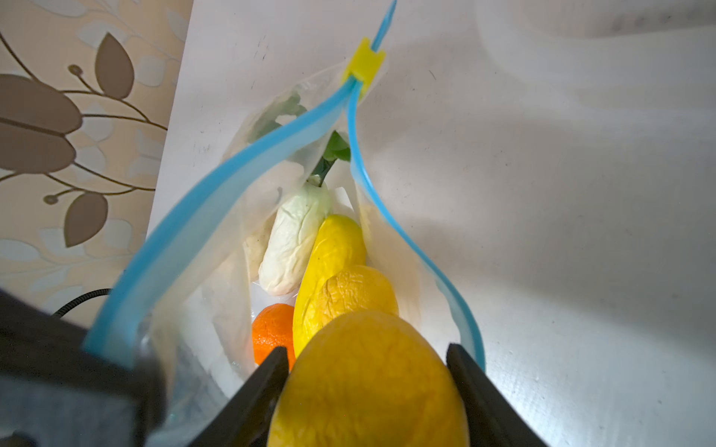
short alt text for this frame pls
Gripper with yellow-orange item at open zip bag

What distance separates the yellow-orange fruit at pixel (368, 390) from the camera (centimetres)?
6.8 centimetres

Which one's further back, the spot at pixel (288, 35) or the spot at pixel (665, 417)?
the spot at pixel (288, 35)

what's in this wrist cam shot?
A gripper holds a yellow-orange round item at the mouth of a clear, blue-edged zip bag that has more fruit- and vegetable-like items inside, on a white surface.

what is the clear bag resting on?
The bag is on a white surface.

